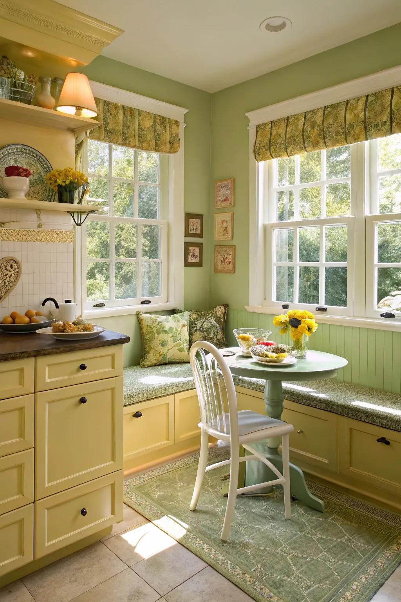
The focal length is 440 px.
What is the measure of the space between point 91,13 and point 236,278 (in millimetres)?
2206

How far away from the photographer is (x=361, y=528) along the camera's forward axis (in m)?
2.30

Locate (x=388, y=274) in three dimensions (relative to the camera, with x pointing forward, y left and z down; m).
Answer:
(2.99, -1.27, -0.18)

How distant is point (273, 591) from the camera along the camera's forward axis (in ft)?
6.08

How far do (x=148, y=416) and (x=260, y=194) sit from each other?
2.01 m

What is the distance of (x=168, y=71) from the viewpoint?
11.7 feet

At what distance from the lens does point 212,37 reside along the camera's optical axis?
303cm

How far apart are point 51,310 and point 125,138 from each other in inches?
57.7

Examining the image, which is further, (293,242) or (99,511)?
(293,242)

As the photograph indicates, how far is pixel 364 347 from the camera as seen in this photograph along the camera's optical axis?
120 inches

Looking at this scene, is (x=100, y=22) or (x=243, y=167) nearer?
(x=100, y=22)

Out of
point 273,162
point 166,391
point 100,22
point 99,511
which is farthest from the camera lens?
point 273,162

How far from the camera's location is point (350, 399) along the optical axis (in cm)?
270

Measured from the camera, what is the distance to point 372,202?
10.0 feet

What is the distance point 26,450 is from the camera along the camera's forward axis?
1901 mm

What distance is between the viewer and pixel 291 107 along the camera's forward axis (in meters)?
3.38

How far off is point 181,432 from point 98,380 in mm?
1246

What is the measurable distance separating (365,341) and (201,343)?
4.55ft

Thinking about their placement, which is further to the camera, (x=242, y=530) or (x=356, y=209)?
(x=356, y=209)

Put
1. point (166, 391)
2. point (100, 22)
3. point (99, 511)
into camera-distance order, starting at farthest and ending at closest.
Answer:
point (166, 391) → point (100, 22) → point (99, 511)

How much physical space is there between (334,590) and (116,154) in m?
3.08

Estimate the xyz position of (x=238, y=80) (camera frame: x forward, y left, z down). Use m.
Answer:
(3.76, -0.32, -1.86)

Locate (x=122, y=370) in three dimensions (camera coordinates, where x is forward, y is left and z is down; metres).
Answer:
(2.20, 0.39, 0.35)
